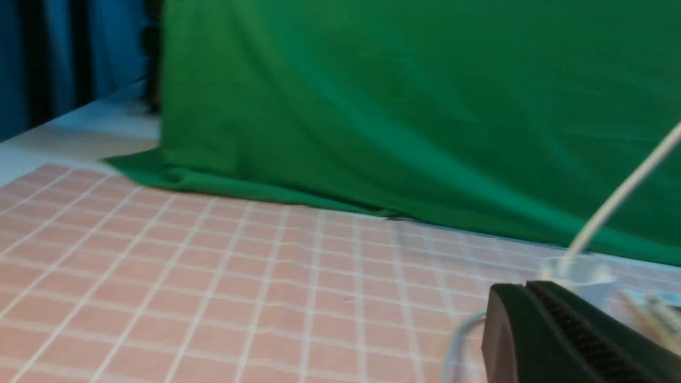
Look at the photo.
Prompt: The spot at pixel [639, 224] is less than 40 centimetres from camera, true?
Response: nope

Prompt: For the spot at pixel [582, 99] and the spot at pixel [148, 356], whose distance to the camera is larger?
Response: spot at pixel [582, 99]

Prompt: What's the as-the-crow-flies distance from the spot at pixel [582, 99] to the spot at pixel [148, 356]? (in cm) No need to be exact. Leave out the unit.
Response: 56

Prompt: The spot at pixel [576, 190] is how far from the camera? (in cm) No need to be exact. Leave out the unit.
Response: 65

Prompt: How far away does the spot at pixel [57, 359] sit from the point where this was shot? (in cm) No need to be exact. Leave out the unit.
Response: 35

Prompt: Tell me if the spot at pixel [401, 30] is nearer to the camera than 140 centimetres.
Response: yep

Prompt: From the camera, how far is the spot at pixel [310, 268]? (in cm) No need to be exact. Leave out the unit.
Response: 52

